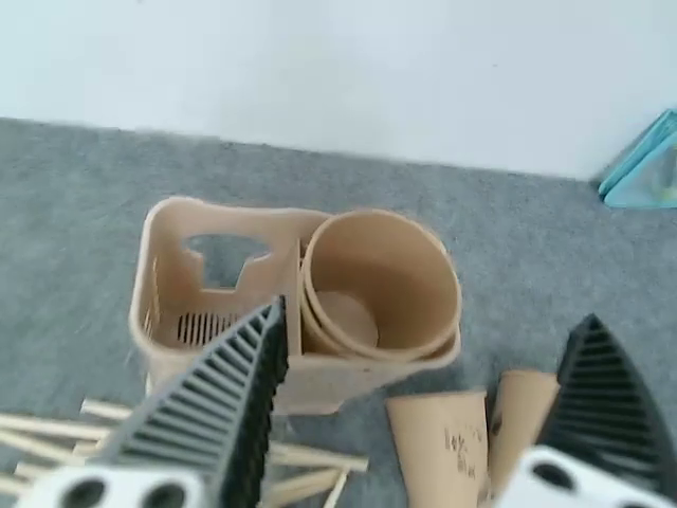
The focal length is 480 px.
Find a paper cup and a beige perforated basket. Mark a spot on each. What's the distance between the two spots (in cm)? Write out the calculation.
Paper cup: pixel (440, 428), depth ≈ 28.4 cm
Beige perforated basket: pixel (177, 314), depth ≈ 31.3 cm
Offset in the image plane ≈ 17.6 cm
Depth offset = 31.3 - 28.4 = 2.9 cm
Straight-line distance = √(offset in the image plane² + depth offset²) = √(17.6² + 2.9²) = 17.8 cm
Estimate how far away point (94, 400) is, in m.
0.291
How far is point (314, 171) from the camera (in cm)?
42.4
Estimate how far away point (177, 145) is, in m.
0.388
